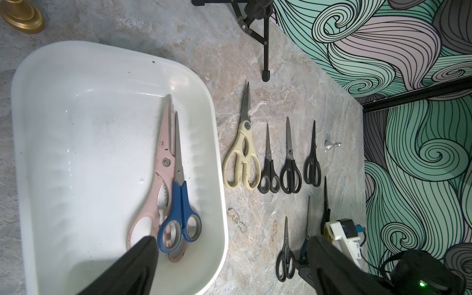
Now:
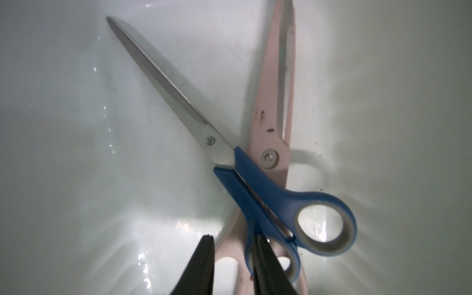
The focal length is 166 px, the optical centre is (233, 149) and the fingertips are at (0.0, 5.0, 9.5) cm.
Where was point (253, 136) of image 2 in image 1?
[158, 152]
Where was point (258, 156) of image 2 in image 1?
[161, 161]
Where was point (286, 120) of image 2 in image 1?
[172, 145]
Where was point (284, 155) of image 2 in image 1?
[172, 161]
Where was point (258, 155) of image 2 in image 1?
[161, 160]
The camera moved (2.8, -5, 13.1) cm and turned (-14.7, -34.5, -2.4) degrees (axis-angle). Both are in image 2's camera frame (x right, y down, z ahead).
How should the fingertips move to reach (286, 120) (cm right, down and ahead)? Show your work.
Same point in image 1: (172, 145)
Lens distortion: small
Corrected for the turn = (172, 145) rotated by (14.7, 34.5, 2.4) degrees = (277, 100)
Disparity in y = 100 - 120 = -20 px
Pixels from centre = 100 - 149 = -49 px
Depth = (focal length * move down - pixels from centre * move ahead) / disparity = (166 * (-5) - (-49) * 13.1) / (-20) = (-830 - (-641.9)) / (-20) = -188.1 / (-20) = 9.4 cm
Right of the camera = (x - centre x) * depth / focal length = (286 - 233) * 9.4 / 166 = 3.0 cm
Down from the camera = (y - centre y) * depth / focal length = (120 - 149) * 9.4 / 166 = -1.6 cm
From the fingertips = (right, down, depth) - fingertips = (3.0, -1.6, 9.4) - (0.0, 5.0, 9.5) = (3.0, -6.6, -0.1) cm
Would the fingertips close on that exact spot? no
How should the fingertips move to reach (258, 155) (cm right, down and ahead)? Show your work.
Same point in image 1: (161, 160)
Lens distortion: small
Corrected for the turn = (161, 160) rotated by (14.7, 34.5, 2.4) degrees = (266, 116)
Disparity in y = 116 - 155 = -39 px
Pixels from centre = 116 - 149 = -33 px
Depth = (focal length * move down - pixels from centre * move ahead) / disparity = (166 * (-5) - (-33) * 13.1) / (-39) = (-830 - (-432.3)) / (-39) = -397.7 / (-39) = 10.2 cm
Right of the camera = (x - centre x) * depth / focal length = (258 - 233) * 10.2 / 166 = 1.5 cm
Down from the camera = (y - centre y) * depth / focal length = (155 - 149) * 10.2 / 166 = 0.4 cm
From the fingertips = (right, down, depth) - fingertips = (1.5, 0.4, 10.2) - (0.0, 5.0, 9.5) = (1.5, -4.6, 0.7) cm
Would the fingertips close on that exact spot? no
